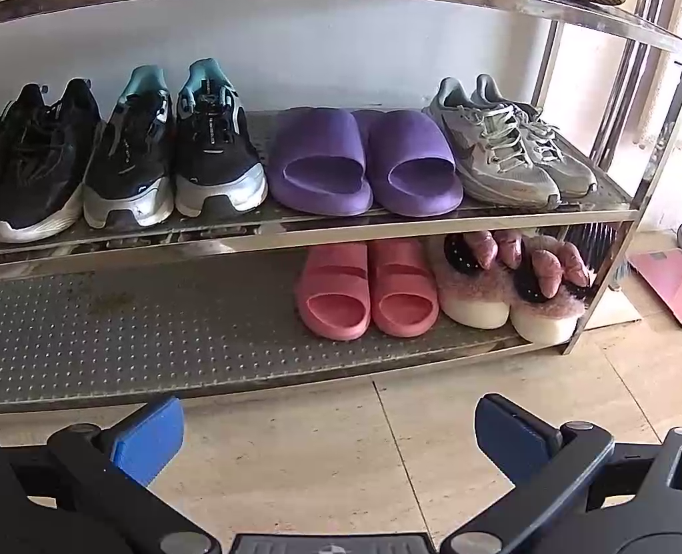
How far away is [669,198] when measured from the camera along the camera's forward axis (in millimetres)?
1063

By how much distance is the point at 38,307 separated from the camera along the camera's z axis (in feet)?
2.279

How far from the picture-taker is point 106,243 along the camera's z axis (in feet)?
1.429

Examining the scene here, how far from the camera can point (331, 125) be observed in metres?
0.504

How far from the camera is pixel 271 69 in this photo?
0.658 meters

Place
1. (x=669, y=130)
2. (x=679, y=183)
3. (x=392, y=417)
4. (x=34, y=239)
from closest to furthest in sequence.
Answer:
(x=34, y=239) < (x=669, y=130) < (x=392, y=417) < (x=679, y=183)

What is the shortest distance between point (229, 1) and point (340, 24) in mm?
162

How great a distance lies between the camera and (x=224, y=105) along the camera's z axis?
50.2 cm

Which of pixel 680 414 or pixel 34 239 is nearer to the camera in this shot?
pixel 34 239

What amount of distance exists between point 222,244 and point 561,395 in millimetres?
595

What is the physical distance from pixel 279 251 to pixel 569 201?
19.48 inches

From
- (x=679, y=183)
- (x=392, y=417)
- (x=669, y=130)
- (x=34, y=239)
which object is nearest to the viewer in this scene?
(x=34, y=239)

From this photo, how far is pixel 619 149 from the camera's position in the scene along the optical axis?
0.892m

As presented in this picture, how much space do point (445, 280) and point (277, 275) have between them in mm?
275

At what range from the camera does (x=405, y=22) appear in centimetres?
65.5

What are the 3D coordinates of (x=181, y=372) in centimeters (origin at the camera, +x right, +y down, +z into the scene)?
(-22.2, 13.3, 64.7)

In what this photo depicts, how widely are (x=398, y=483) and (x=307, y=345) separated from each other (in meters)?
0.237

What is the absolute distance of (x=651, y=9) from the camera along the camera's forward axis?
54.3 cm

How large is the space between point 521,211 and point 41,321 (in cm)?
71.6

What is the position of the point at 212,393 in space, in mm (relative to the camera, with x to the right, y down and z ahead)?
(-175, 158, 639)

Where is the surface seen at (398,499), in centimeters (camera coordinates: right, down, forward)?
(7.5, 29.0, 59.1)

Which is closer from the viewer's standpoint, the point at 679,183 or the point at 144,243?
the point at 144,243
